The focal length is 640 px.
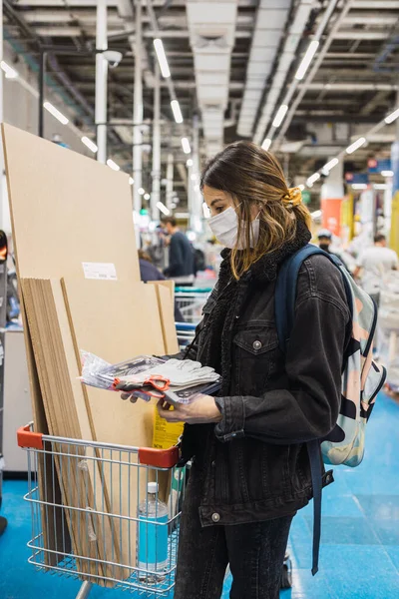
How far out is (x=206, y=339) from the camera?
1652 millimetres

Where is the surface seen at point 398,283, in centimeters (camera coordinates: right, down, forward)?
(219, -18, 701)

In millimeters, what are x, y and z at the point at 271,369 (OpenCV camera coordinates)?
(170, 165, 1498)

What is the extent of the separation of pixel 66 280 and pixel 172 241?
744cm

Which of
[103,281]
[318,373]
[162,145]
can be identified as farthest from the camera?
[162,145]

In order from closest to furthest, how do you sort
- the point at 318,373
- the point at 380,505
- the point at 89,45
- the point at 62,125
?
1. the point at 318,373
2. the point at 380,505
3. the point at 89,45
4. the point at 62,125

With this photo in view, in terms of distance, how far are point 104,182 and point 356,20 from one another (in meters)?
13.1

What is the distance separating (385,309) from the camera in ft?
22.9

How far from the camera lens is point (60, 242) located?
2240 mm

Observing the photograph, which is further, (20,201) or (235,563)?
(20,201)

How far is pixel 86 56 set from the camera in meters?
17.4

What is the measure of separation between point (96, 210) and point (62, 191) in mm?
272

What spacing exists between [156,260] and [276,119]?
7264 mm

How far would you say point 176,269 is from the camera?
31.3 feet

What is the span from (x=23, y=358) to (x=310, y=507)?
2110 mm

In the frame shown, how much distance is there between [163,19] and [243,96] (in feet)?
17.7

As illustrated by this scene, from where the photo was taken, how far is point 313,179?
2966 cm

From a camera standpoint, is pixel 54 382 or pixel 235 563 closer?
pixel 235 563

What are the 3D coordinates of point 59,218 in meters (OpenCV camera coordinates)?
(-0.50, -0.29, 2.25)

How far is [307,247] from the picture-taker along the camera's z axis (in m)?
1.58

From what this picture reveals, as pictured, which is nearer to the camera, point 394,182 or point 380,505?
point 380,505

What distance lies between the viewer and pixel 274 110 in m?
20.3

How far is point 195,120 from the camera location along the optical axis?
22234 millimetres
